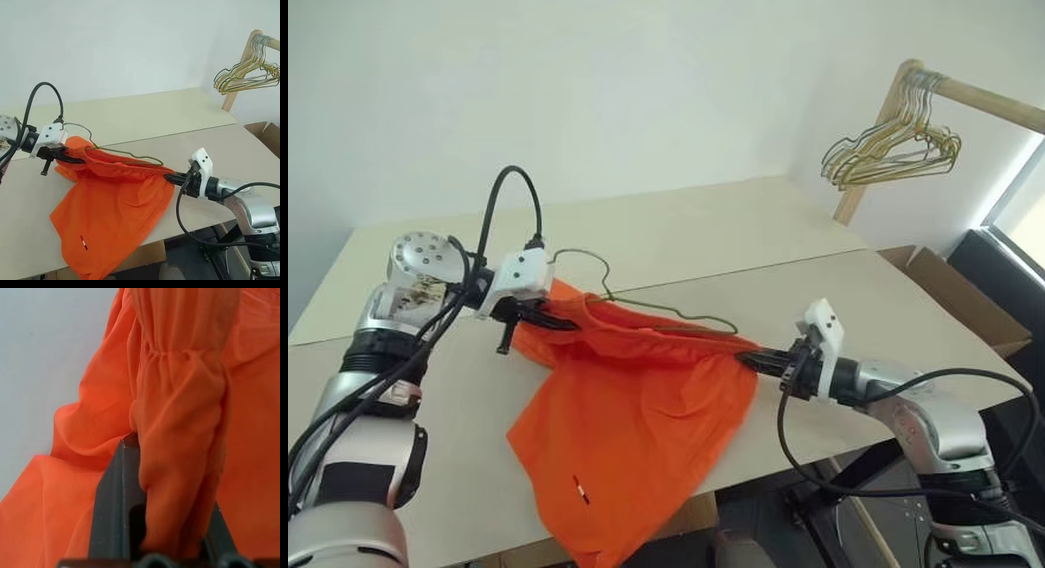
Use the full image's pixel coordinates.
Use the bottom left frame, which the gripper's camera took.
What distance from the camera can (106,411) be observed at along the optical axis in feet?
0.371

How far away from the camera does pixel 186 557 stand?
6.6cm

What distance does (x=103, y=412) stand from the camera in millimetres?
113

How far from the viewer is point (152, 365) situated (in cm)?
6.6

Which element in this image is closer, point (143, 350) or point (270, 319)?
point (143, 350)

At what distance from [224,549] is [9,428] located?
25.5 cm

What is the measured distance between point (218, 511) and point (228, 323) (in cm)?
5.5

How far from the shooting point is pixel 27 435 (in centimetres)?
24.3

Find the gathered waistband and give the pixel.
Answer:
(179,421)

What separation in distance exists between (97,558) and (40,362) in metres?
0.263

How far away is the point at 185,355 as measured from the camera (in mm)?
63

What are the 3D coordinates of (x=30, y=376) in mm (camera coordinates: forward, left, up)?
(265, 132, 62)

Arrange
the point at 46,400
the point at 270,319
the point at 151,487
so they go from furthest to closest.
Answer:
the point at 46,400 → the point at 270,319 → the point at 151,487

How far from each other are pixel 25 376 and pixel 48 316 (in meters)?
0.089

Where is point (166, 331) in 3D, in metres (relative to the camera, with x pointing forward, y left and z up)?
(0.064, -0.007, 0.027)

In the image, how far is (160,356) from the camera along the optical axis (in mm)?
65

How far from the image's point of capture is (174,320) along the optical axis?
63mm

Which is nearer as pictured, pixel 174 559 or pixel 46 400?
pixel 174 559
